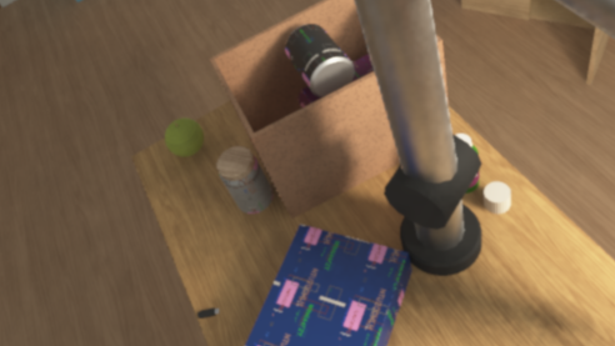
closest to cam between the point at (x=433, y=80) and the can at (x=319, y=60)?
point at (x=433, y=80)
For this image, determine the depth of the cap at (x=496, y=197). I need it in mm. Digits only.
889
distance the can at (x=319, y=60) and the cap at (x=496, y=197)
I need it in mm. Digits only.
327
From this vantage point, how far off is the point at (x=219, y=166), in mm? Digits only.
938
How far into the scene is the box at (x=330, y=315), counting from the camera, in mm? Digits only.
815
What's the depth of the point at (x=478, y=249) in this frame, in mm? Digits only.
856
